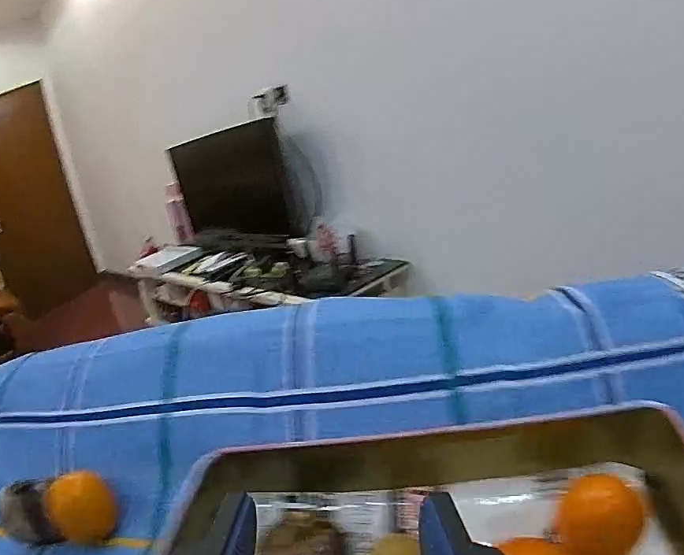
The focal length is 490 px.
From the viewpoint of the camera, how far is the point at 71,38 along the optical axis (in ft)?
9.73

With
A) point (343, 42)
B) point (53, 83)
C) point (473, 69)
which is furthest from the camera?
point (53, 83)

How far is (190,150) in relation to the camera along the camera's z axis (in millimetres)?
1978

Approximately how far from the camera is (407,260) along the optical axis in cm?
157.4

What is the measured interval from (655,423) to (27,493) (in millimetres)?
311

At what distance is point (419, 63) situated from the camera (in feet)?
4.19

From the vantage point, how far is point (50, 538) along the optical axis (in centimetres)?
20.3

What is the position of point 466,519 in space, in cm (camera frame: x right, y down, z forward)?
(5.3, 10.0, 18.0)

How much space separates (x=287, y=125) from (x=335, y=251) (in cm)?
56.1

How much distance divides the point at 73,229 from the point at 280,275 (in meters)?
3.32

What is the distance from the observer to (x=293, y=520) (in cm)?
17.1

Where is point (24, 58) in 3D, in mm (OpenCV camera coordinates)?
(-2817, -2200, 3437)

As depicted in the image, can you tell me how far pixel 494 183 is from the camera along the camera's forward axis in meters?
1.26

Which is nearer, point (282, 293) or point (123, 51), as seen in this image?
point (282, 293)

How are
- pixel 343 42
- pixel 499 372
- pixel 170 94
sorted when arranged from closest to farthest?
1. pixel 499 372
2. pixel 343 42
3. pixel 170 94

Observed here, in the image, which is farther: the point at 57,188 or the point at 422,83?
the point at 57,188

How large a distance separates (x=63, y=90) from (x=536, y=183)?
12.662 ft

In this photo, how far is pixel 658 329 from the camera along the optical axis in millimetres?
209

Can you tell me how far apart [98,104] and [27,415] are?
10.973 ft

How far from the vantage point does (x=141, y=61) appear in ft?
7.69

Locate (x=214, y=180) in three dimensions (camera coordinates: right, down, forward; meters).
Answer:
(-0.515, -0.414, 1.934)

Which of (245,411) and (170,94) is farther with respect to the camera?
(170,94)

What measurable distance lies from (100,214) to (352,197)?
2.90m
